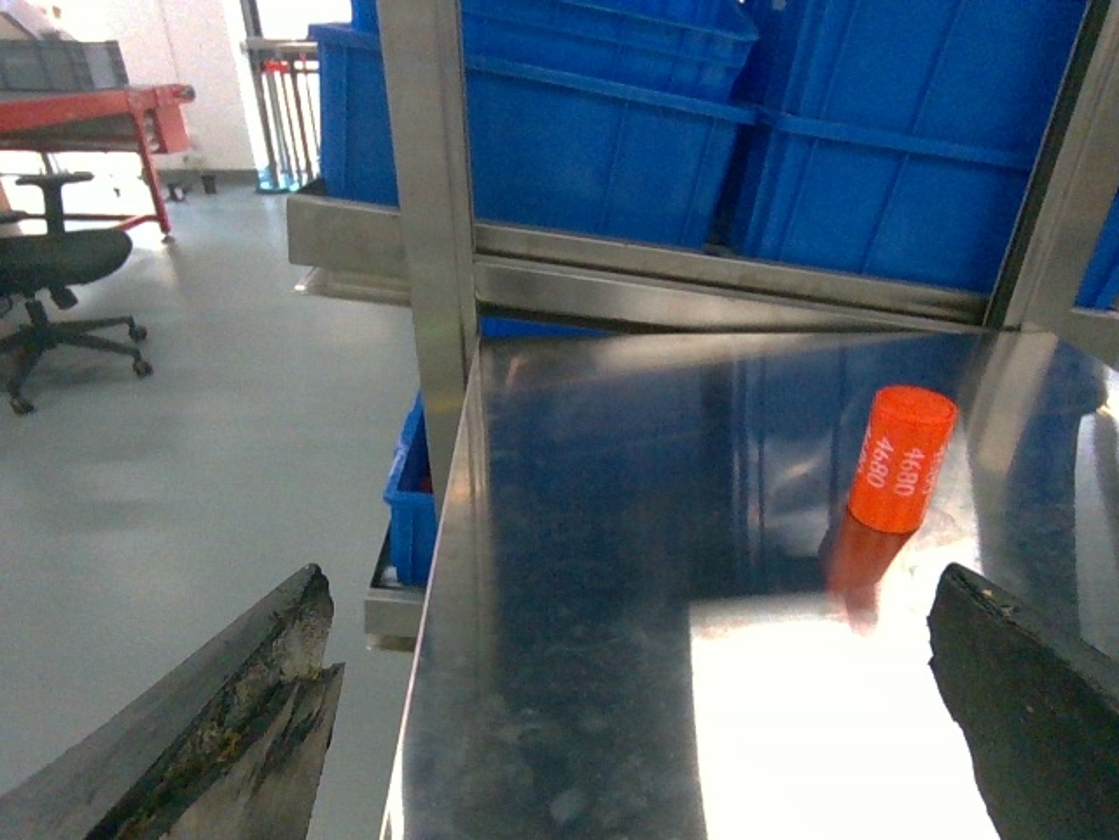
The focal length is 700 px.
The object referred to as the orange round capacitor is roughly 9.1 cm long.
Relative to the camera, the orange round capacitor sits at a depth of 40.8 cm.
